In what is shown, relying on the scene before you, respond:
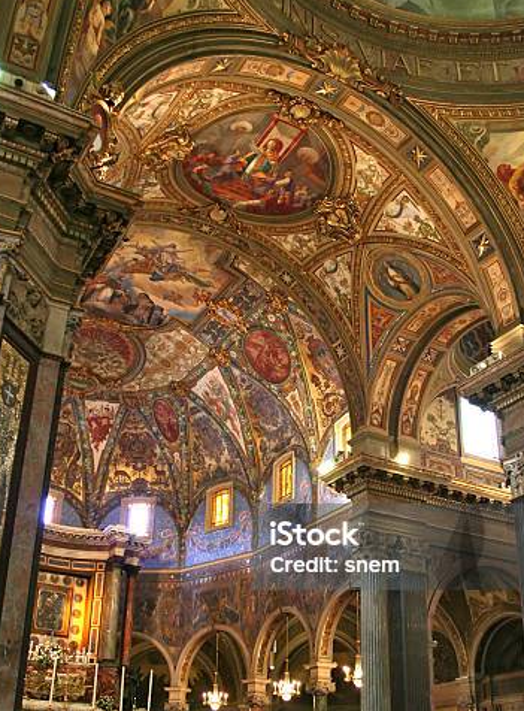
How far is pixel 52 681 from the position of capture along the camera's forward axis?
66.1 ft

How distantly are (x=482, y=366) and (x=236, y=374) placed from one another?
9941 millimetres

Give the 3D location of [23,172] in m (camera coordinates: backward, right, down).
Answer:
(-10.17, -2.67, -2.04)

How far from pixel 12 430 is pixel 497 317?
9.15m

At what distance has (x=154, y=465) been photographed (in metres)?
28.2

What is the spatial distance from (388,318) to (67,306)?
963 centimetres

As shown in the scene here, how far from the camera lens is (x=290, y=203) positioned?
1795 centimetres

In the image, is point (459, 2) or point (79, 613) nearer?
point (459, 2)

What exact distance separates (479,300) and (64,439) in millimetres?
15347

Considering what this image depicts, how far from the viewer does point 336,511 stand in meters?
21.7

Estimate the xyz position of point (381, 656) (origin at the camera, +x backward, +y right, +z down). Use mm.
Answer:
(-17103, 2322, 5854)

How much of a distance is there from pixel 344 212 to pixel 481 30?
4319mm

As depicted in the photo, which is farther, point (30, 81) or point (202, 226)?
point (202, 226)

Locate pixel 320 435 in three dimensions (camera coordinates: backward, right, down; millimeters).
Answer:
(-21994, 1439, 1974)

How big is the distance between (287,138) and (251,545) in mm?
13063

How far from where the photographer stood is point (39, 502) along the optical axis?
9865 millimetres

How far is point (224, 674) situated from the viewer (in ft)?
95.6

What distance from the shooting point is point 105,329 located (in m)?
23.9

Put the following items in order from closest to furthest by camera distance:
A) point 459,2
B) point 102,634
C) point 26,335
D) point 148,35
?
point 26,335
point 148,35
point 459,2
point 102,634

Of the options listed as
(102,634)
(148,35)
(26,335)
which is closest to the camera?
(26,335)

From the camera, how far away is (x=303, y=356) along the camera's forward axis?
2115cm

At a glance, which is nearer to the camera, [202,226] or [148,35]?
[148,35]

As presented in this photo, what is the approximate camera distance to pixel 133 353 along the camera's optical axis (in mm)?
24996
